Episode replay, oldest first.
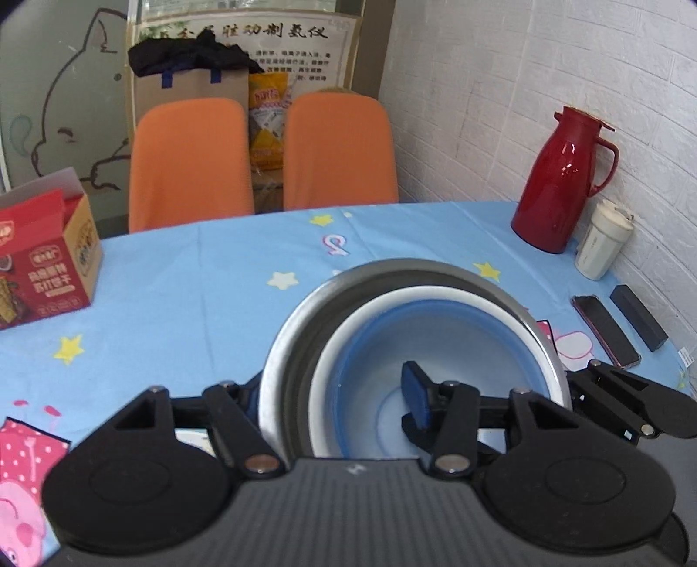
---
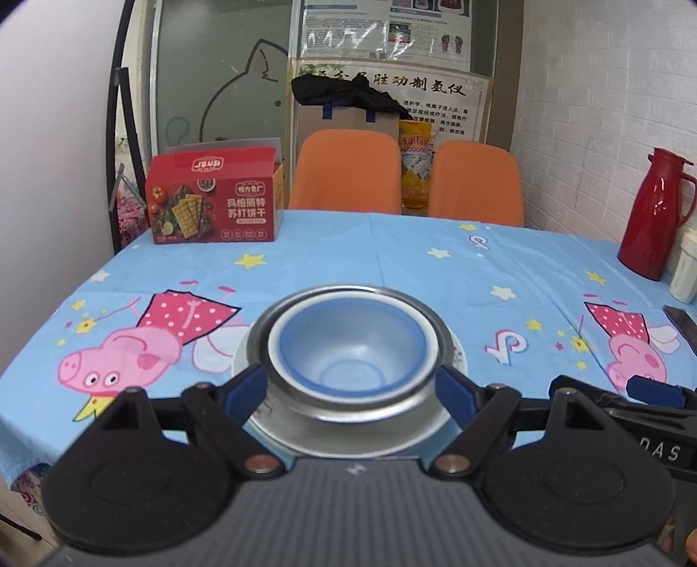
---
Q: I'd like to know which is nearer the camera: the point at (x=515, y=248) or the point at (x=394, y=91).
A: point at (x=515, y=248)
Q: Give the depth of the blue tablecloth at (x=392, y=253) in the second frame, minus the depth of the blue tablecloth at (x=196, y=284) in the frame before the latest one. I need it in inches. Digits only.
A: 4.9
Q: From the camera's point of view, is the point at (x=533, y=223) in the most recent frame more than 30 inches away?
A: Yes.
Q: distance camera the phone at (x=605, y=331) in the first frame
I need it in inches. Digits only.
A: 15.6
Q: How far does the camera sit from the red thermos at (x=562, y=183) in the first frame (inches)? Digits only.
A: 19.4
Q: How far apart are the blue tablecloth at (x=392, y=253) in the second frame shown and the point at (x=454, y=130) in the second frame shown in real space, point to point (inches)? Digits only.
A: 45.7
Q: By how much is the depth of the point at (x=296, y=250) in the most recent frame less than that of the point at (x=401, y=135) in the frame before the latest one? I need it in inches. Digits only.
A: 26.5
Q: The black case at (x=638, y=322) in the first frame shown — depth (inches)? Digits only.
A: 16.3
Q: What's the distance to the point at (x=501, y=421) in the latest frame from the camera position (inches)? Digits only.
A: 3.0
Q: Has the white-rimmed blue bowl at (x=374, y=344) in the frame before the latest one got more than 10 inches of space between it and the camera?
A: No.
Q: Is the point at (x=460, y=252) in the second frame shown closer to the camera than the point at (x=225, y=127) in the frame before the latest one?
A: Yes.
